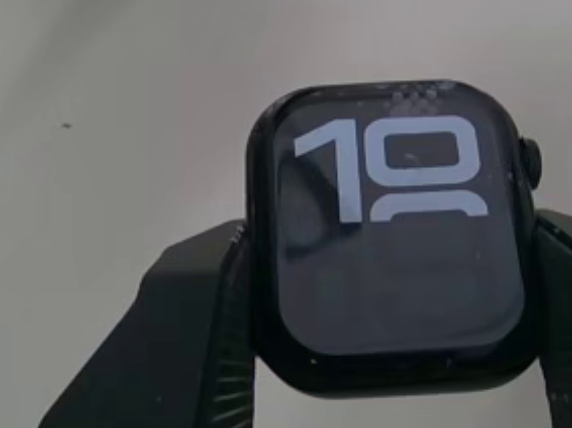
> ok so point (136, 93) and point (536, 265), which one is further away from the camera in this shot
point (136, 93)
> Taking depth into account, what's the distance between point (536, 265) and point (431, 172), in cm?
1.6
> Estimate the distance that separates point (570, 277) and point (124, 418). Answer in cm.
4.8
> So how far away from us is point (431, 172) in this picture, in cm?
9.3
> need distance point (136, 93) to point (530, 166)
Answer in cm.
12.3
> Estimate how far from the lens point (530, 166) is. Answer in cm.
9.7
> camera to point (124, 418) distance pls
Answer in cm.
6.5
